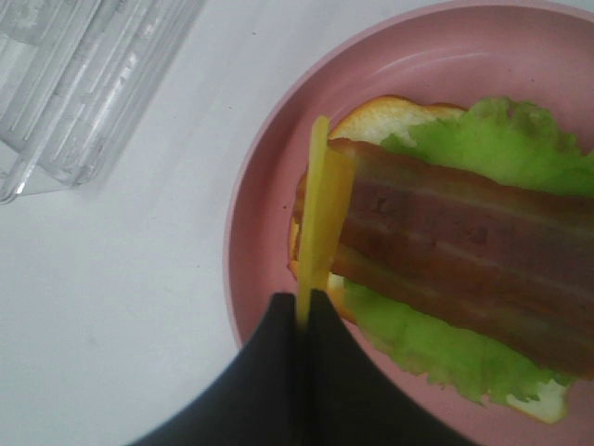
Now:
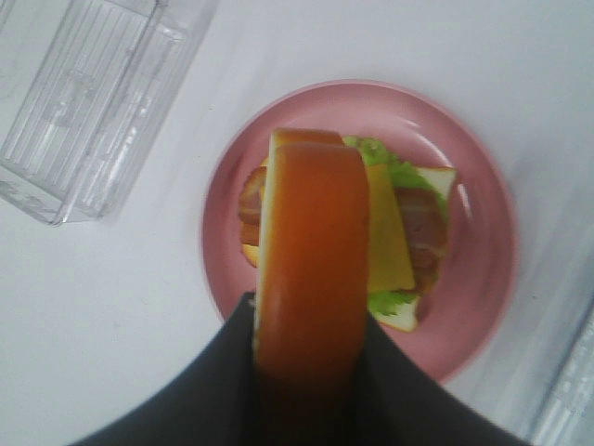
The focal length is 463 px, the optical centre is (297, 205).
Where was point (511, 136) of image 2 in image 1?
out of view
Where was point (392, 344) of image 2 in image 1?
on the gripper
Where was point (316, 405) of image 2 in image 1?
moved
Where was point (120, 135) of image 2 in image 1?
[111, 64]
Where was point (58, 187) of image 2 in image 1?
[17, 134]
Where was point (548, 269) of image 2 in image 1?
out of view
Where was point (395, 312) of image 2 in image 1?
[537, 395]
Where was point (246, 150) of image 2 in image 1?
[307, 107]
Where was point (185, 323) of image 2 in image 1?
[193, 353]
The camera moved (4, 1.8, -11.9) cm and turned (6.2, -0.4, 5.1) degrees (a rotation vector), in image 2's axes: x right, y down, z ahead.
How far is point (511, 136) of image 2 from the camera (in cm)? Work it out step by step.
Same point in image 1: out of view, so can't triangulate
Depth by eye ≈ 31.3 cm
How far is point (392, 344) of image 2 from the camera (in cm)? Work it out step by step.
Same point in image 1: it moves with the camera, so can't triangulate
Depth by eye ≈ 9.2 cm
